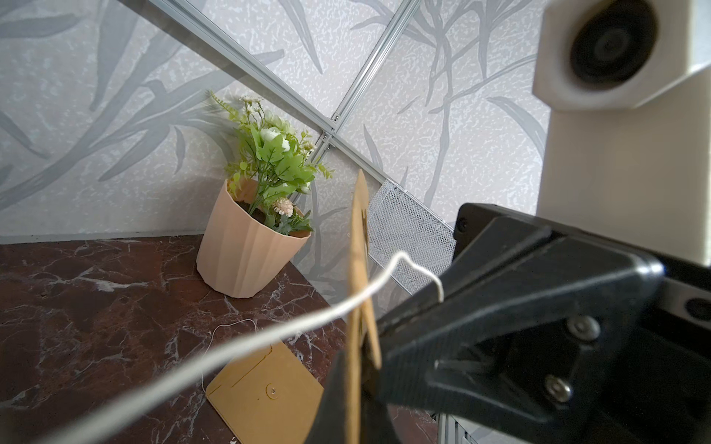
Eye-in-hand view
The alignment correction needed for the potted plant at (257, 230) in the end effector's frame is 0.17 m left and 0.13 m down.
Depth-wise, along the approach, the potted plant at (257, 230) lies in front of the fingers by 0.33 m.
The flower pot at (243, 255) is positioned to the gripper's left.
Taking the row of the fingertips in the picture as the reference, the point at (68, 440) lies below it.
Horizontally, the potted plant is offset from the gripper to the left.
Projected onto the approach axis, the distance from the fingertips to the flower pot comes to 0.33 m.
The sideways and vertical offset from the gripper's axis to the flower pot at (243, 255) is 0.21 m left and 0.18 m down.
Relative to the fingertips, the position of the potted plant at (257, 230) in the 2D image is higher.
